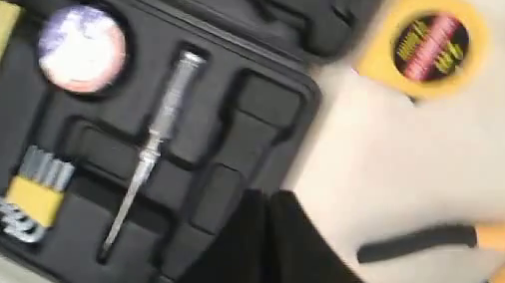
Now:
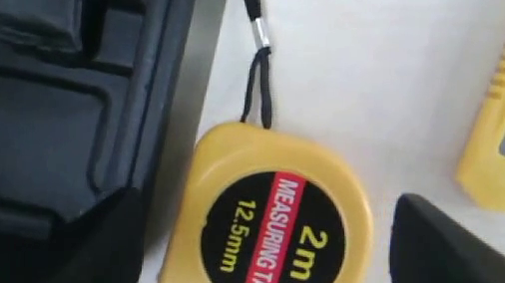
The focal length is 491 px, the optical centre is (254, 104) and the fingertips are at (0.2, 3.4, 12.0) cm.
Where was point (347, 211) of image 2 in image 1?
[474, 38]
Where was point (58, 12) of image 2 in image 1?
out of view
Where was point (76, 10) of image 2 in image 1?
out of view
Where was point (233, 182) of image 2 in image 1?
[417, 15]
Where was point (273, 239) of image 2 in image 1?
[430, 45]
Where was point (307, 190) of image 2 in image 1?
[455, 25]
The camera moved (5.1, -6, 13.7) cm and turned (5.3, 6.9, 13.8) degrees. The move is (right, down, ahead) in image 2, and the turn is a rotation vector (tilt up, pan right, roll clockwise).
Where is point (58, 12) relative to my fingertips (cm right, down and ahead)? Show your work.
In image 1: out of view, so can't triangulate
Depth: about 14.0 cm
Right of the camera = (x - centre x) * depth / focal length = (58 - 254) * 14.0 / 491 = -5.6 cm
Down from the camera = (y - centre y) * depth / focal length = (12 - 104) * 14.0 / 491 = -2.6 cm
Offset = (right, down, depth) - fingertips = (-5.6, -2.6, 14.0) - (0.2, 3.4, 12.0) = (-5.8, -6.0, 2.0) cm
If I closed now, would that point be between the fingertips? no
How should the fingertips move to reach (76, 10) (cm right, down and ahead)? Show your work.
In image 1: out of view, so can't triangulate
Depth: about 13.9 cm
Right of the camera = (x - centre x) * depth / focal length = (76 - 254) * 13.9 / 491 = -5.0 cm
Down from the camera = (y - centre y) * depth / focal length = (10 - 104) * 13.9 / 491 = -2.7 cm
Offset = (right, down, depth) - fingertips = (-5.0, -2.7, 13.9) - (0.2, 3.4, 12.0) = (-5.2, -6.1, 1.9) cm
If I closed now, would that point be between the fingertips? no
